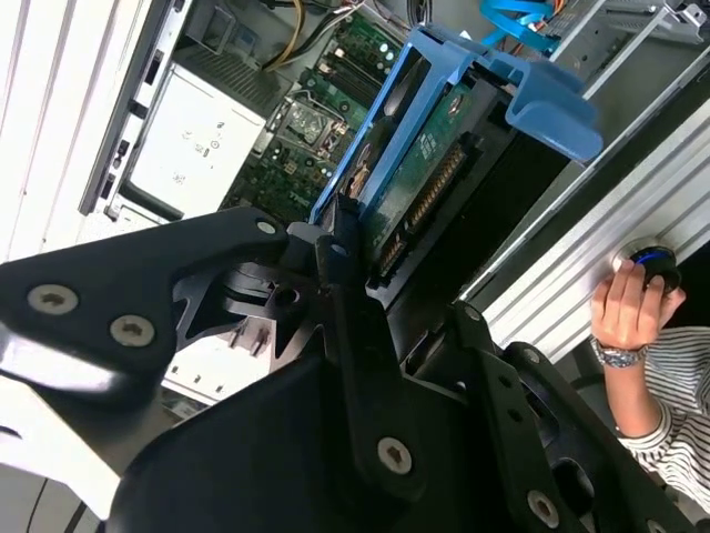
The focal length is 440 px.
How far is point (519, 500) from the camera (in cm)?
6.7
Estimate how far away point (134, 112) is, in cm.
33.5
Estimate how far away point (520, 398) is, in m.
0.09
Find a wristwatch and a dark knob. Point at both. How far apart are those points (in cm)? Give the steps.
Wristwatch: pixel (617, 358), depth: about 64.0 cm
Dark knob: pixel (657, 258), depth: about 54.6 cm
Offset across the image: about 14.5 cm
Depth offset = 64.0 - 54.6 = 9.4 cm
Distance = sqrt(offset across the image^2 + depth offset^2) = sqrt(14.5^2 + 9.4^2) = 17.3 cm
